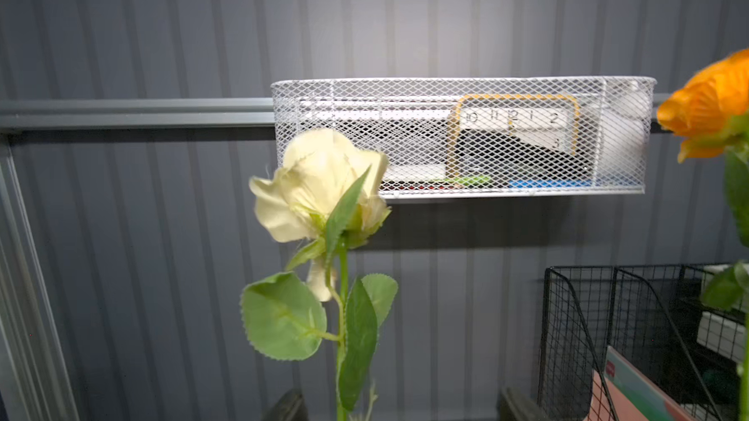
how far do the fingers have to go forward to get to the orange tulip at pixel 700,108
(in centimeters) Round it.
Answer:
17 centimeters
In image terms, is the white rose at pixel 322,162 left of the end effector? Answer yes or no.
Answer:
yes
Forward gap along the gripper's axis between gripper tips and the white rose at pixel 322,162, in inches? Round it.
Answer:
4 inches
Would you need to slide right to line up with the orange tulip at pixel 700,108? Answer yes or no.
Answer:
yes
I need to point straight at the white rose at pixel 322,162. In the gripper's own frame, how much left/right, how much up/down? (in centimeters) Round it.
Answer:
4 centimeters left, then 5 centimeters up
